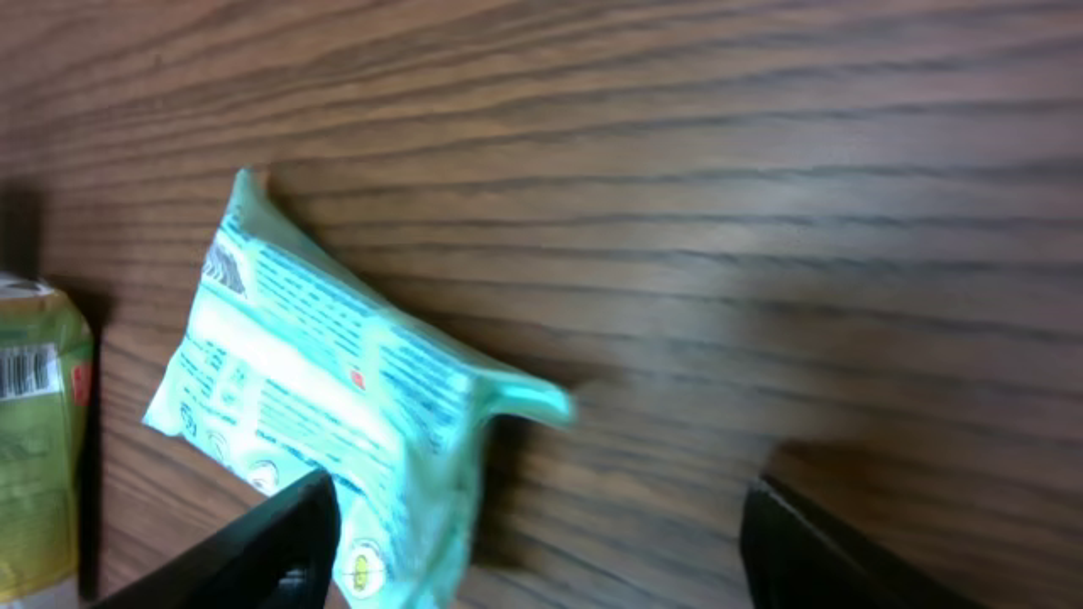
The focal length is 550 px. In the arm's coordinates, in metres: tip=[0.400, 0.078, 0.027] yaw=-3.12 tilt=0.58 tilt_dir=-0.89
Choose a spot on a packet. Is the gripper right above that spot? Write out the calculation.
Packet: pixel (313, 381)
Spot straight below the gripper: (596, 453)
Offset right in the picture ~ -0.065 m
Offset up in the picture ~ 0.015 m
Picture right, in the arm's axes = (cos(yaw), sin(yaw)) = (cos(-3.12), sin(-3.12)) = (-1.000, -0.022)
Picture up, in the arm's axes = (-sin(yaw), cos(yaw)) = (0.022, -1.000)
Move = offset right * picture right + offset up * picture up = -0.065 * (-1.000, -0.022) + 0.015 * (0.022, -1.000) = (0.065, -0.014) m
New position = tip + move = (0.400, 0.078) + (0.065, -0.014) = (0.465, 0.064) m
Length of the move = sqrt(0.065**2 + (-0.014)**2) = 0.066 m
Lined up (within 0.02 m)? 0.066 >= 0.02, so no
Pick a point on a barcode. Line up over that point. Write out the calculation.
Barcode: pixel (27, 362)
Spot straight below the gripper: (596, 453)
Offset right in the picture ~ -0.200 m
Offset up in the picture ~ 0.014 m
Picture right, in the arm's axes = (cos(yaw), sin(yaw)) = (cos(-3.12), sin(-3.12)) = (-1.000, -0.022)
Picture up, in the arm's axes = (-sin(yaw), cos(yaw)) = (0.022, -1.000)
Move = offset right * picture right + offset up * picture up = -0.200 * (-1.000, -0.022) + 0.014 * (0.022, -1.000) = (0.200, -0.010) m
New position = tip + move = (0.400, 0.078) + (0.200, -0.010) = (0.600, 0.068) m
Length of the move = sqrt(0.200**2 + (-0.010)**2) = 0.200 m
Lined up already (within 0.02 m)? 0.200 >= 0.02, so no
